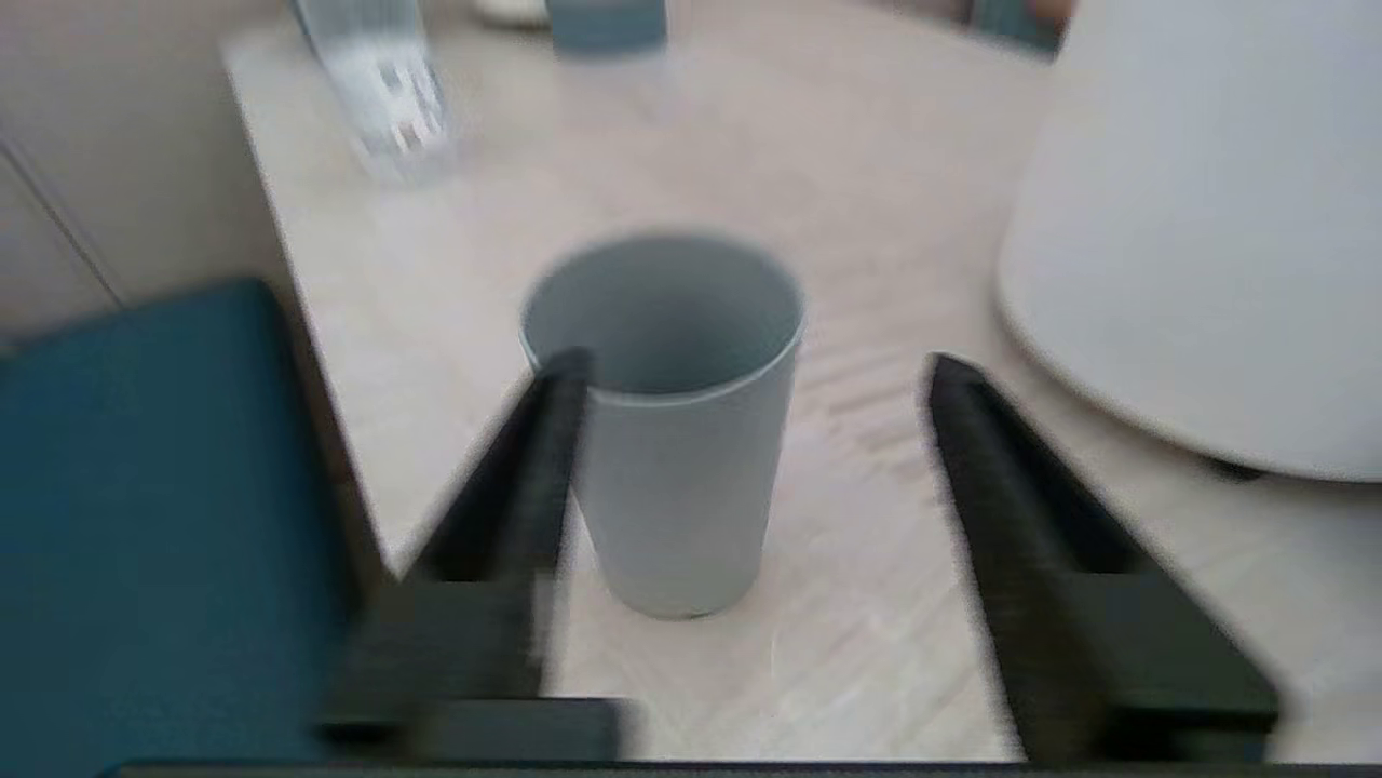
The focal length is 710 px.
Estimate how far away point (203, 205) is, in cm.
92.9
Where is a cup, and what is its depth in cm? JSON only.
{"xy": [678, 304], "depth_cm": 21.8}
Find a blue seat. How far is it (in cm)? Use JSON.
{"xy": [179, 592], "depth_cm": 59.6}
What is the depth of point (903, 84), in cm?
61.9
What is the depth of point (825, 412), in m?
0.324
